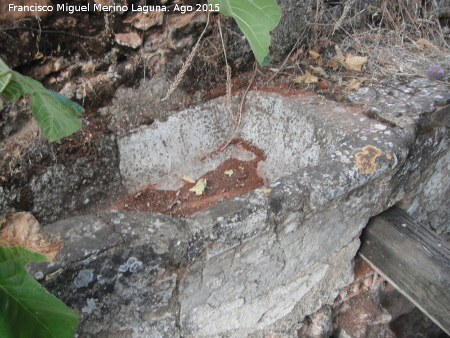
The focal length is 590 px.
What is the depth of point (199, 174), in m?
1.54
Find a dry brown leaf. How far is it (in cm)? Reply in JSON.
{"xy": [349, 61], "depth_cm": 154.6}
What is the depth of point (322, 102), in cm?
142.7
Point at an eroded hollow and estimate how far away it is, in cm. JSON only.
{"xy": [205, 156], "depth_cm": 155.1}
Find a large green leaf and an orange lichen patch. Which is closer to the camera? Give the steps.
Large green leaf: at (54, 115), depth ≈ 105.8 cm
Orange lichen patch: at (368, 159), depth ≈ 121.6 cm
Depths: 105.8 < 121.6
Answer: large green leaf
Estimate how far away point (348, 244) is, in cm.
135.7
